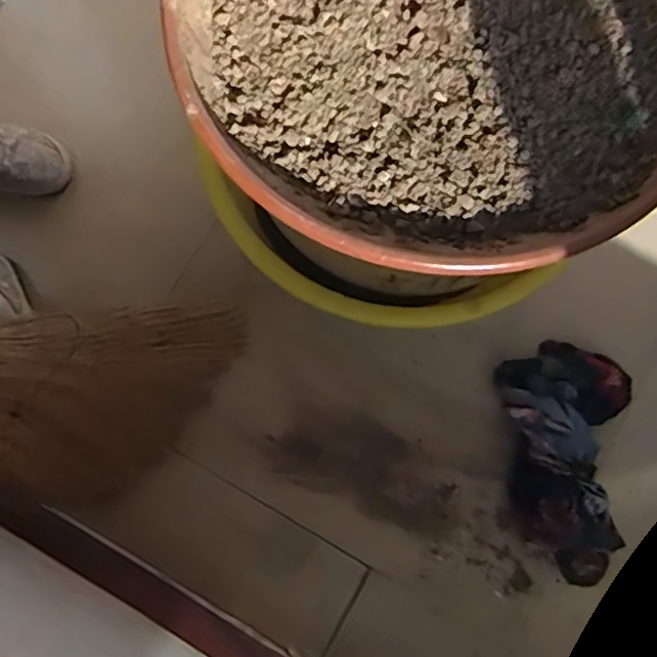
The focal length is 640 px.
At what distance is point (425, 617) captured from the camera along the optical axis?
2.621 ft

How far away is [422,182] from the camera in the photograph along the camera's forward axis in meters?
0.52

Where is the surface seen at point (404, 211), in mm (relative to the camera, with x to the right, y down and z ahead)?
(62, -95, 523)

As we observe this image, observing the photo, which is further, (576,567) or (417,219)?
(576,567)

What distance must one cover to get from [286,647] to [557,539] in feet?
1.15

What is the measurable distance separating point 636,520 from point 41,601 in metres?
0.73

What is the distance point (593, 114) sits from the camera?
533mm

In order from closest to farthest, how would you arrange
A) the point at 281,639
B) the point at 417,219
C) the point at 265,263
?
the point at 417,219 → the point at 265,263 → the point at 281,639

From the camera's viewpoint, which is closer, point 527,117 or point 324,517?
point 527,117

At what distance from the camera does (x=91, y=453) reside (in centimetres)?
71.2

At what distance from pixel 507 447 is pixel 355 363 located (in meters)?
0.22

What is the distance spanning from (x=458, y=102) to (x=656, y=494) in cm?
62.1

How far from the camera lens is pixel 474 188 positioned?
52.2cm

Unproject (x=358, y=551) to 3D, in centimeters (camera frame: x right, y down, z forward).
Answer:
(3.8, 27.8, 80.3)

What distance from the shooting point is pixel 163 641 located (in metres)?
0.61

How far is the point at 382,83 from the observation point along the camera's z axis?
543 mm

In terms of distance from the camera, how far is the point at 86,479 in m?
0.72

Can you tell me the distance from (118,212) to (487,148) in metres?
0.87

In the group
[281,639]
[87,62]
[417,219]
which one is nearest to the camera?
[417,219]

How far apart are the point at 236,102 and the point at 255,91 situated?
0.02 metres

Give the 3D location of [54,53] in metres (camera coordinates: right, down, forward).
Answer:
(-0.515, -0.517, 1.210)

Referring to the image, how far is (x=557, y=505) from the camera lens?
76.6 cm

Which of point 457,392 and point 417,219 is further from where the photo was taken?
point 457,392
